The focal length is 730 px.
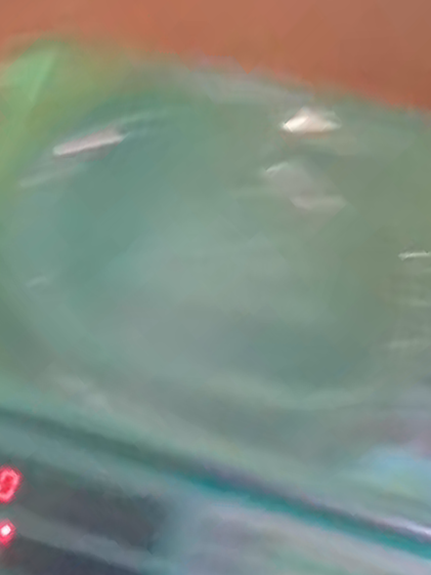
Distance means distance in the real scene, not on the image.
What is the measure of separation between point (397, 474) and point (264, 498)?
0.204 feet

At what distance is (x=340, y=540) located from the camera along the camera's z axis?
34.7 cm

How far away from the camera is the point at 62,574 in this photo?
14.13 inches

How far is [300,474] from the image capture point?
1.126 ft

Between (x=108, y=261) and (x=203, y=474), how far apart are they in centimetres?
11.8

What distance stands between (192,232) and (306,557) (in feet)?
0.566

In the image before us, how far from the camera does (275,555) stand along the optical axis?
1.153ft

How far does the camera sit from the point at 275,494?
13.55 inches

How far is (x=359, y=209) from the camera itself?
0.391 meters

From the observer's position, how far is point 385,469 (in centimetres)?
34.5

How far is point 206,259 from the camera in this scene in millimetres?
384

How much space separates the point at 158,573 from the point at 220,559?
3.3cm

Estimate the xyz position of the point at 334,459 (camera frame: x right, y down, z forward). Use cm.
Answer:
(5.5, 8.2, 34.5)

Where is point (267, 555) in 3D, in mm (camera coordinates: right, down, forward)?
(26, 132, 351)

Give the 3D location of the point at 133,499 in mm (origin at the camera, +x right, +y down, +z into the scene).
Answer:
(-40, 106, 352)

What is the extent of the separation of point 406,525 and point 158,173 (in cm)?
21.1

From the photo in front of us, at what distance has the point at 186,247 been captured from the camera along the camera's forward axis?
1.262 ft
